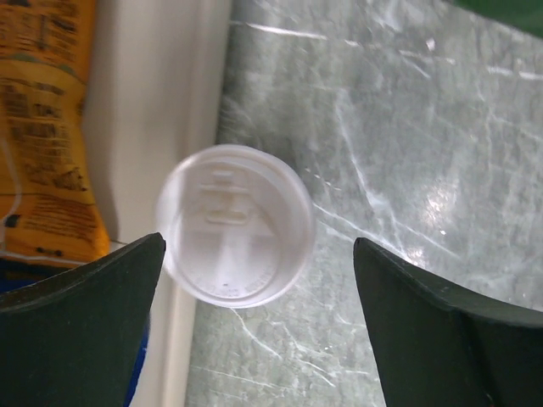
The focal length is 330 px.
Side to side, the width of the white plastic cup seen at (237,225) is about 8.3 centimetres.
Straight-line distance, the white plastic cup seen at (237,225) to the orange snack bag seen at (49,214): 17.8 centimetres.
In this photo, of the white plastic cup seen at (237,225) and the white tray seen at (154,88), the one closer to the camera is the white plastic cup.
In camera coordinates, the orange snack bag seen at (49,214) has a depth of 25.6 centimetres.
